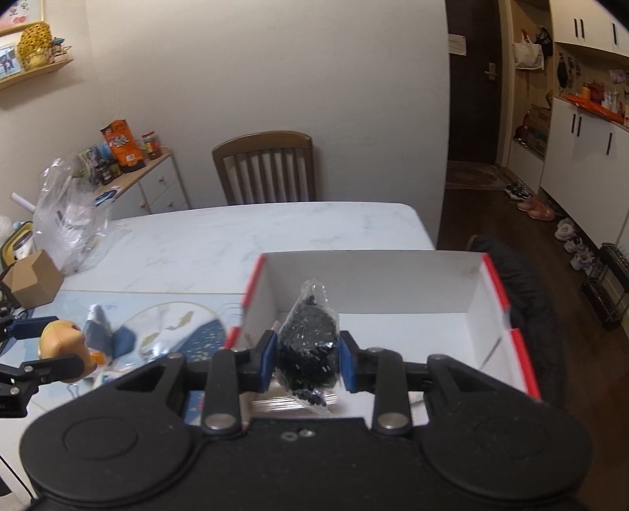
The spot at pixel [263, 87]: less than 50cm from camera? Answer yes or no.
no
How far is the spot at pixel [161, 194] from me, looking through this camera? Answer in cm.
120.0cm
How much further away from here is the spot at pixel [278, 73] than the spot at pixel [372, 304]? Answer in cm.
61.2cm
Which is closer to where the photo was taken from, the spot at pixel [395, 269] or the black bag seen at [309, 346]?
the black bag seen at [309, 346]
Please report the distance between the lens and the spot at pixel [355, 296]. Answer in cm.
38.4cm
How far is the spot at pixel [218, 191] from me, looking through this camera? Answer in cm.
139.4cm
